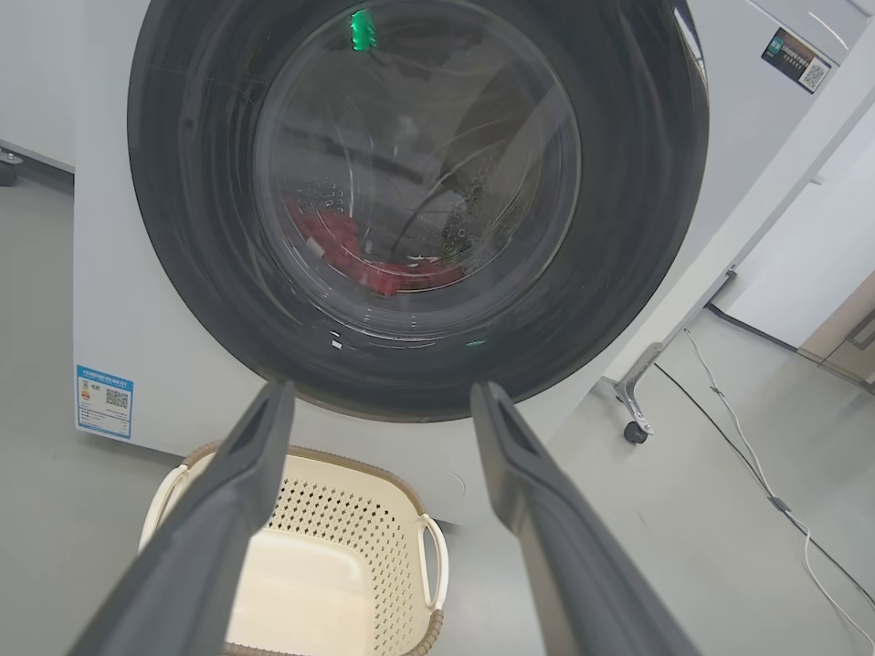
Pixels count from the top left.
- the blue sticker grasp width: 6.8 centimetres
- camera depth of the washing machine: 46.2 centimetres
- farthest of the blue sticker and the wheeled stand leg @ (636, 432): the wheeled stand leg
